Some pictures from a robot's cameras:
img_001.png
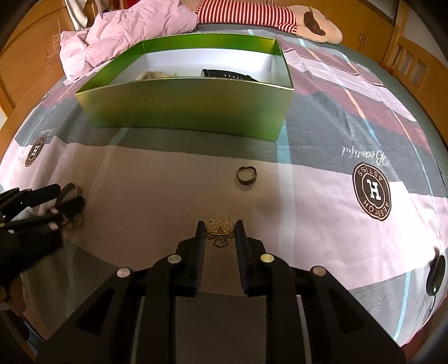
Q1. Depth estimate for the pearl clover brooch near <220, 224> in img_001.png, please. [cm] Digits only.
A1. 11.9

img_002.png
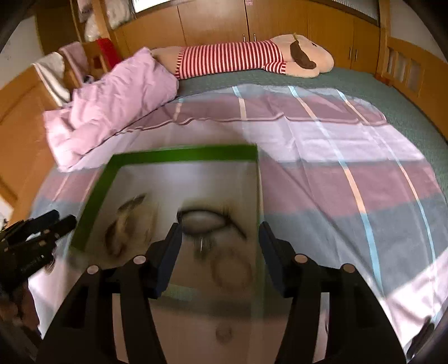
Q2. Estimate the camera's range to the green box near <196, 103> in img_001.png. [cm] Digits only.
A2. 16.2

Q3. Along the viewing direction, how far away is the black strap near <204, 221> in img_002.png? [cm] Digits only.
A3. 26.1

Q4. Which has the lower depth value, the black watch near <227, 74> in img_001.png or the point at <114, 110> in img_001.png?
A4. point at <114, 110> in img_001.png

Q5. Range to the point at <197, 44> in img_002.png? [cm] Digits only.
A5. 79.3

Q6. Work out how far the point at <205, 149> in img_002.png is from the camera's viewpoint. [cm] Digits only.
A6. 26.5

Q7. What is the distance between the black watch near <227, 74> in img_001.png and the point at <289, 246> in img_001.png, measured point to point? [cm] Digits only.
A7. 24.9

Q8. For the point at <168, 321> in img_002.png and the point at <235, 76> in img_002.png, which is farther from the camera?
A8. point at <235, 76> in img_002.png

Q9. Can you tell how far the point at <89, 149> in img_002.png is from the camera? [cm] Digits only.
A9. 44.9

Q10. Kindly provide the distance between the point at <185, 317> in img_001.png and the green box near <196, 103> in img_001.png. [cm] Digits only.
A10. 19.8

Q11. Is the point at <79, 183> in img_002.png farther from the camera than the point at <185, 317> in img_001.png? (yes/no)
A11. Yes

